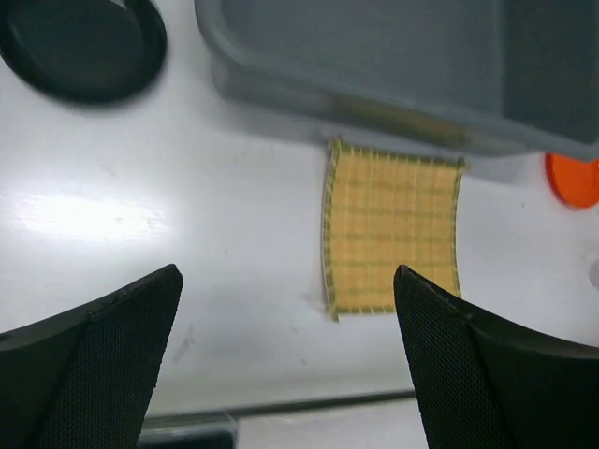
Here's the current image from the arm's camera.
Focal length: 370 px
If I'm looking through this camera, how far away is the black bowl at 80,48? Maybe 14.0 inches.
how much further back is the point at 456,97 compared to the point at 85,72 About 7.4 inches.
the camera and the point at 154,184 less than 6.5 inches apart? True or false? False
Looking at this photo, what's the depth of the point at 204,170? Approximately 15.9 inches.
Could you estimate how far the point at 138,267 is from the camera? Around 14.7 inches.
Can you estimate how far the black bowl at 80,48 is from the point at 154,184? Roughly 5.8 inches in a straight line.
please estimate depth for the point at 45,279 13.4 inches from the camera.
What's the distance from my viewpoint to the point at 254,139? Looks like 16.8 inches.
